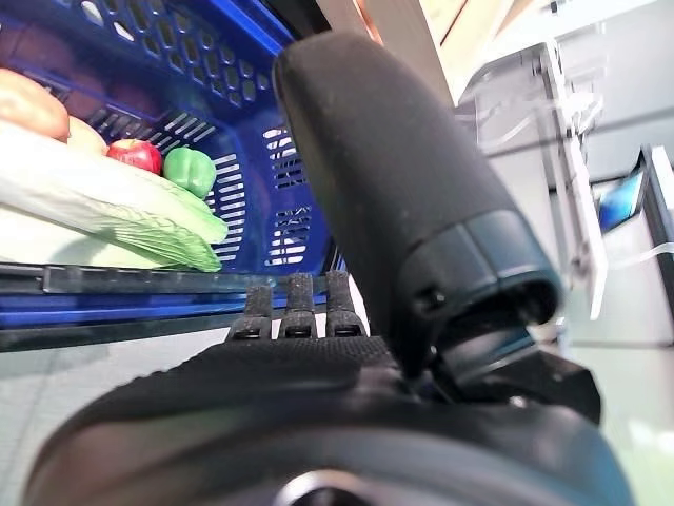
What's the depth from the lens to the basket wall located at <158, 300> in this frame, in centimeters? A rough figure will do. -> The depth is 17 centimeters.
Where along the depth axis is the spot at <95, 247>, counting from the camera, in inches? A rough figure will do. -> 13 inches, roughly.
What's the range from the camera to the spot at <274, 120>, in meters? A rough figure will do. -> Somewhere near 0.41 meters.
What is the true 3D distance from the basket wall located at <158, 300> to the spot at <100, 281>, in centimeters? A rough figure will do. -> 3 centimeters
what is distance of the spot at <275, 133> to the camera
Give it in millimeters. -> The spot at <275, 133> sits about 419 millimeters away.
